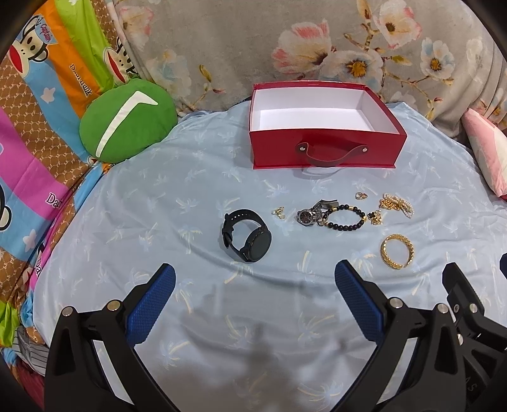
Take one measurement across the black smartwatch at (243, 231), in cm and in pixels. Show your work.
True size: about 8.0 cm
Edges: (224, 217), (267, 250)
Apparent size = sqrt((267 - 224)^2 + (250 - 217)^2) = 54 px
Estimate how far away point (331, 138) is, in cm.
32.1
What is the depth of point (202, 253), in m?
0.275
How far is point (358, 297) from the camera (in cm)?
7.6
